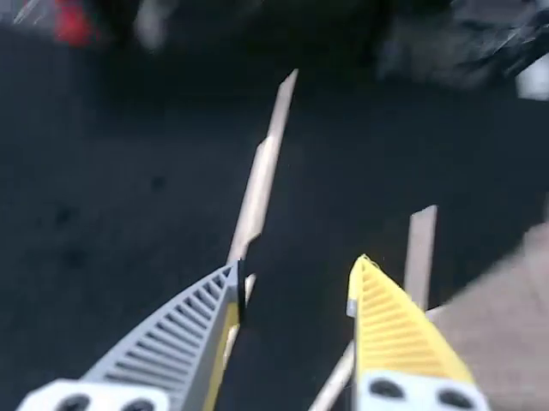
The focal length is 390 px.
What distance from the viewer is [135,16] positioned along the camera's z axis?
1.518 ft

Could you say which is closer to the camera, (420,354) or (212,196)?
(420,354)

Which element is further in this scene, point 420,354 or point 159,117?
point 159,117

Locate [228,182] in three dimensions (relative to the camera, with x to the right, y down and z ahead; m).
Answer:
(-0.033, -0.016, 0.353)

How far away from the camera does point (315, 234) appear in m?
0.326

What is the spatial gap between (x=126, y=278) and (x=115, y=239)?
0.122 feet

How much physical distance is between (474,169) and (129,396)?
0.365m

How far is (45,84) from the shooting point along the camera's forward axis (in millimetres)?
414

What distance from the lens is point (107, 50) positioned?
0.440 metres

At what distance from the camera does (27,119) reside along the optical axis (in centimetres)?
39.2

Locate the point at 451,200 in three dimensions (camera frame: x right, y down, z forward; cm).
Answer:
(16.2, 0.0, 34.1)

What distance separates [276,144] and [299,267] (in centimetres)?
12.5

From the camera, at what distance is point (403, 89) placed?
40.7 cm

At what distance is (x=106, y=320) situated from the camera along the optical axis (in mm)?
295

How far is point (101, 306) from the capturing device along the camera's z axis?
300 millimetres

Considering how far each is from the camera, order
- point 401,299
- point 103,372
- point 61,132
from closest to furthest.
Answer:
point 103,372 < point 401,299 < point 61,132

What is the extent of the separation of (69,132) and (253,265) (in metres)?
0.230

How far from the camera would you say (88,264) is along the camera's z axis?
317 millimetres

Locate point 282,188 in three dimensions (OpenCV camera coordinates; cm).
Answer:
(1.6, -1.1, 34.9)

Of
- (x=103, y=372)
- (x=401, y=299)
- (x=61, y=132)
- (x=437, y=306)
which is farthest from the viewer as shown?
(x=61, y=132)

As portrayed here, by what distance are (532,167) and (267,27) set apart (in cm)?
31.1

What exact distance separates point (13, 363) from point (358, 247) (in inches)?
10.76

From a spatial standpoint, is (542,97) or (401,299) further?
(542,97)
